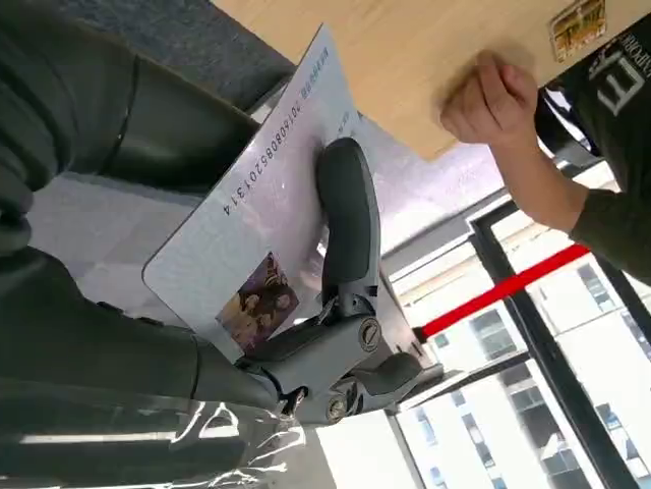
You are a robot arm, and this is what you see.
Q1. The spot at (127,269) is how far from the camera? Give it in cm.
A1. 215.1 cm

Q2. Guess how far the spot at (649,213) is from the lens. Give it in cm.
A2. 67.5 cm

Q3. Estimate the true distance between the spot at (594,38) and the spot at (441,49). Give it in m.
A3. 0.203 m

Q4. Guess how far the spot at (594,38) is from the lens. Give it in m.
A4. 0.478 m

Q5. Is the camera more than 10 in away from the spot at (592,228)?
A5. yes

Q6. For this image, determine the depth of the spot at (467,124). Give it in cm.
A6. 47.6 cm

